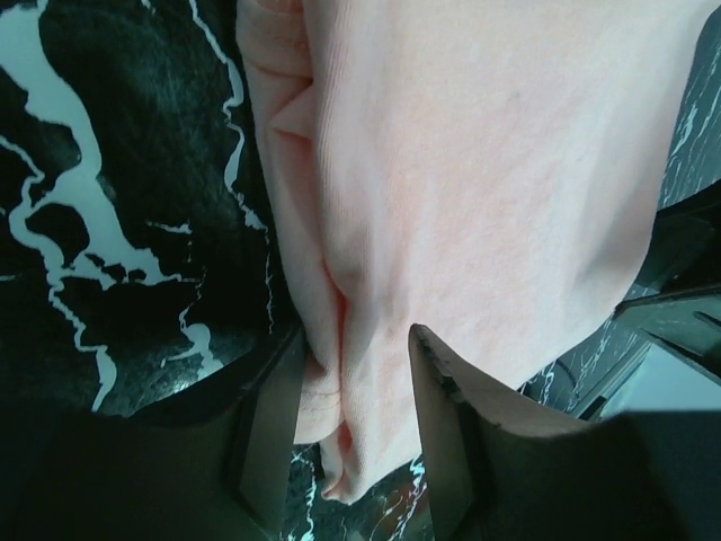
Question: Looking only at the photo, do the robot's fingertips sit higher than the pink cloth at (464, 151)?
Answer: no

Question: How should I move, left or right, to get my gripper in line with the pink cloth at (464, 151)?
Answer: right

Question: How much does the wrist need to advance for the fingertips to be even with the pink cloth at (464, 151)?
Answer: 5.4cm

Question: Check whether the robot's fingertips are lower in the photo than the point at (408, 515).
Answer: no

